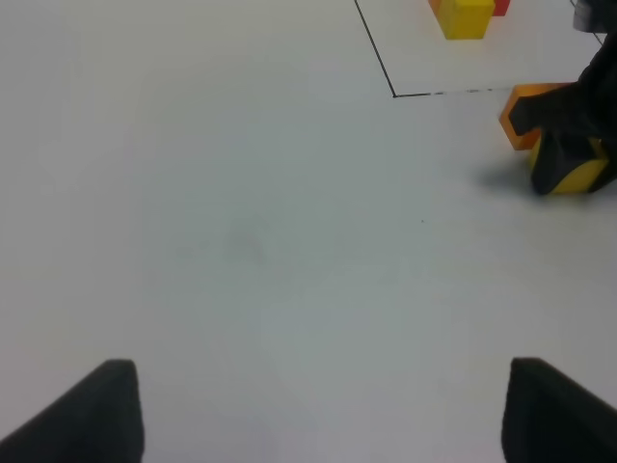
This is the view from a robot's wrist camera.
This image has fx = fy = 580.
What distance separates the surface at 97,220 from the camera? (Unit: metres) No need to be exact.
0.43 metres

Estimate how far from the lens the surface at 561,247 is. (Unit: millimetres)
448 millimetres

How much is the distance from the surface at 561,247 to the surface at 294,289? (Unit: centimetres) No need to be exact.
21 centimetres

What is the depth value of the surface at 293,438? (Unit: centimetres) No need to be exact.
34 centimetres

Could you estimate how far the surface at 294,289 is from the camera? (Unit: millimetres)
404 millimetres

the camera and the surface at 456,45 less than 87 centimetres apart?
yep

